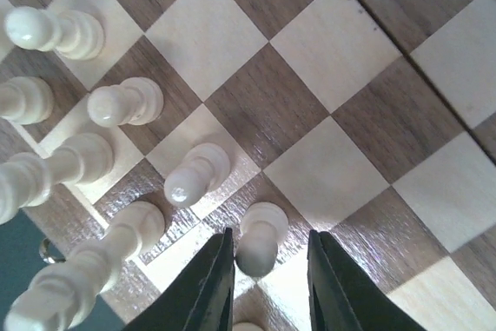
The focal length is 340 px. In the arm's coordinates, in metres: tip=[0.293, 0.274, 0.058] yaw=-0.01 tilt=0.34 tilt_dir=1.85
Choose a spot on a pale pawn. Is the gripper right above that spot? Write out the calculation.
Pale pawn: pixel (71, 33)
Going straight down, the gripper lands at: (270, 250)
Offset right in the picture ≈ -0.062 m
Offset up in the picture ≈ 0.062 m
Picture right, in the arm's axes = (cos(yaw), sin(yaw)) = (cos(-0.01), sin(-0.01)) = (1.000, -0.010)
Picture up, in the arm's axes = (-sin(yaw), cos(yaw)) = (0.010, 1.000)
Move = offset right * picture right + offset up * picture up = -0.062 * (1.000, -0.010) + 0.062 * (0.010, 1.000) = (-0.061, 0.063) m
New position = tip + move = (0.293, 0.274) + (-0.061, 0.063) = (0.232, 0.337) m
Length of the move = sqrt((-0.061)^2 + 0.063^2) = 0.088 m
Lined up (within 0.02 m)? 0.088 >= 0.02, so no
